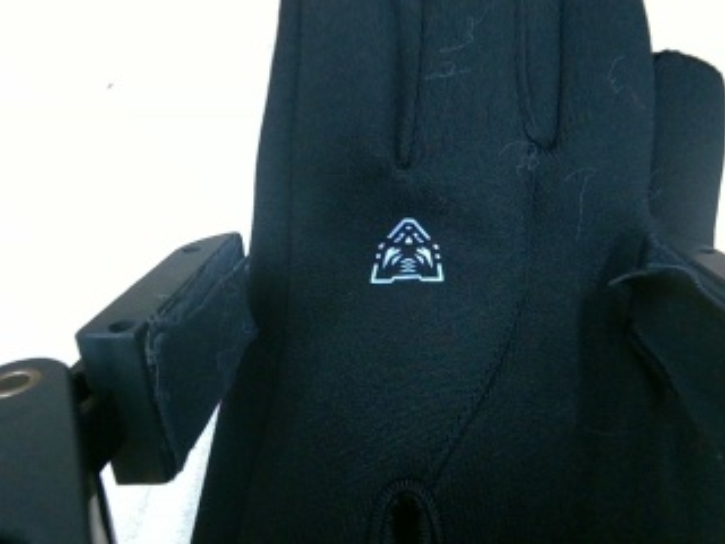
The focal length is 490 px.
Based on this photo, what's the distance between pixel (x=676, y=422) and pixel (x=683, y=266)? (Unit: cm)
That's roughly 3.4 centimetres.
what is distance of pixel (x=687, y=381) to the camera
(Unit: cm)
Roughly 8.1 centimetres from the viewpoint.
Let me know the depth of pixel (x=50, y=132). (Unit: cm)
Roughly 12.9 centimetres from the viewpoint.
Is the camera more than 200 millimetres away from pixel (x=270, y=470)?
No.
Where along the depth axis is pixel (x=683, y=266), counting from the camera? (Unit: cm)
Depth: 8.1 centimetres.
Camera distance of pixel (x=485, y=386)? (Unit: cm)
It's roughly 9.3 centimetres from the lens.
